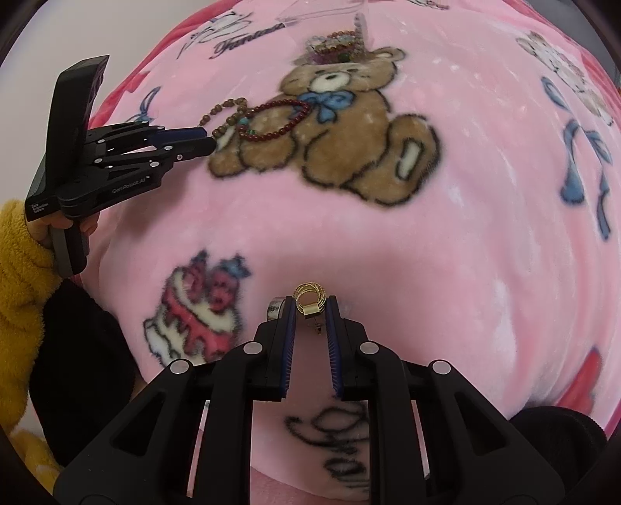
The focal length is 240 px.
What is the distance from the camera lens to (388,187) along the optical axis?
0.140m

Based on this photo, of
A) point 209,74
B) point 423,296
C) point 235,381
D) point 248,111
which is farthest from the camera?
point 209,74

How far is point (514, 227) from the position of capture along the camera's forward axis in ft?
0.350

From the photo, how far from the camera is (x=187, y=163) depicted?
0.663ft

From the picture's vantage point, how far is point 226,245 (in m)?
0.159

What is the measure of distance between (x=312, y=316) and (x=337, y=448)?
0.083m

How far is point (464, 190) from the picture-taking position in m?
0.123

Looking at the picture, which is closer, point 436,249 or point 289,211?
point 436,249

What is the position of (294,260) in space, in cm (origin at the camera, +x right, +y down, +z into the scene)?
(-0.8, 0.9, 14.2)

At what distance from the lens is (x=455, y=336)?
3.98 inches

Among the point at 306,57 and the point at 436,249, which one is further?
the point at 306,57

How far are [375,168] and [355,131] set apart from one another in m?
0.037

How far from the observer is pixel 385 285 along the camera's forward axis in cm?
12.2

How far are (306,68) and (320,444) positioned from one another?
33.0 centimetres

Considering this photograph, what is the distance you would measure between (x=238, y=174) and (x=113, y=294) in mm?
182

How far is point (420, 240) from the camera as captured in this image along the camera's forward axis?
0.124 meters

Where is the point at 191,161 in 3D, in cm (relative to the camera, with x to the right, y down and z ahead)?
(-11.3, -8.2, 20.2)
